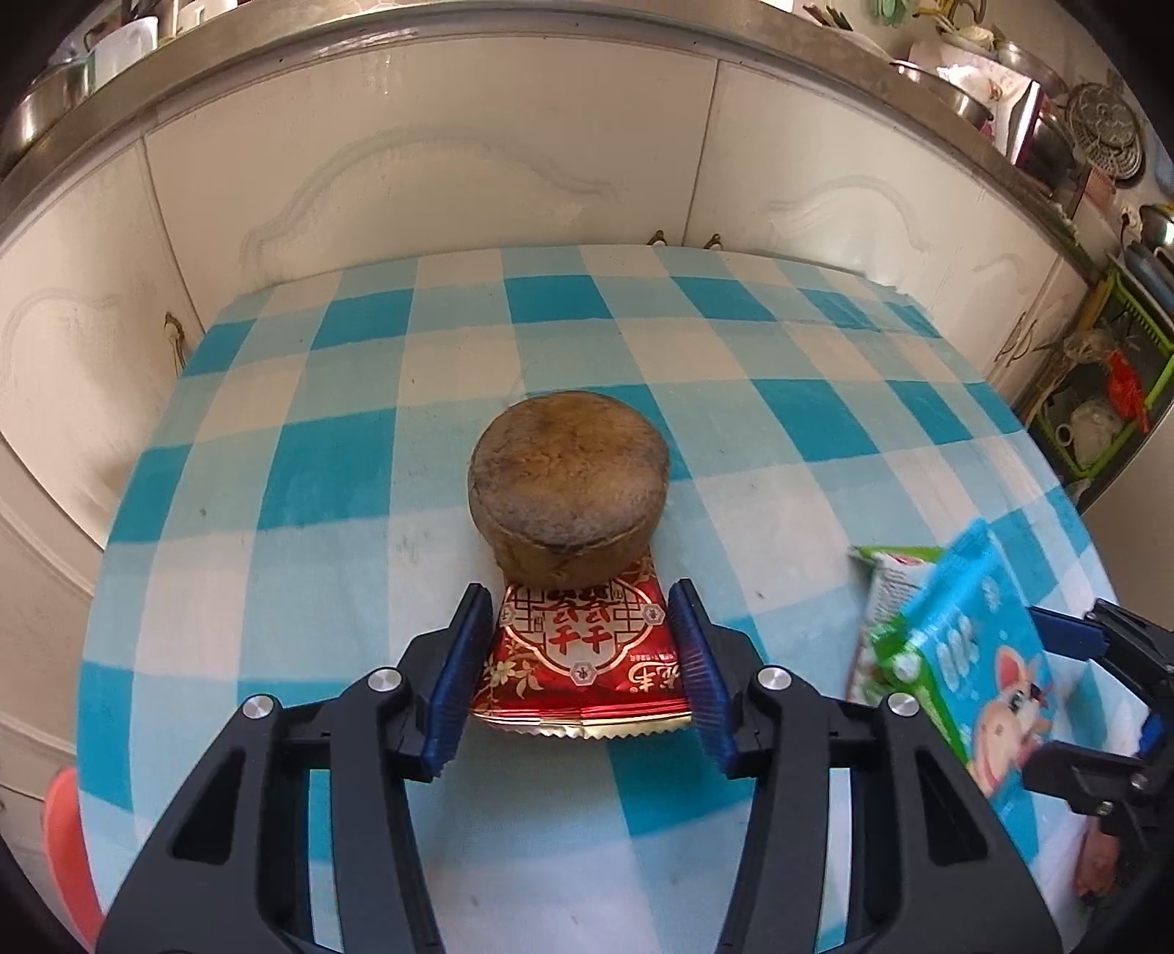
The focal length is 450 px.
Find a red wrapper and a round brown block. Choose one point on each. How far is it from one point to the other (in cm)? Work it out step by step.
Red wrapper: pixel (584, 654), depth: about 10.0 cm
Round brown block: pixel (569, 485), depth: about 11.3 cm
Difference in the image plane: about 3.9 cm
Depth difference = 11.3 - 10.0 = 1.3 cm
Straight-line distance = sqrt(difference in the image plane^2 + depth difference^2) = sqrt(3.9^2 + 1.3^2) = 4.1 cm
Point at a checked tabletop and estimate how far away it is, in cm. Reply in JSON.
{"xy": [353, 470], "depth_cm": 15.8}
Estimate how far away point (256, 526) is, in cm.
13.8
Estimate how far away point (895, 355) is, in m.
0.260
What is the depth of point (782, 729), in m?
0.061
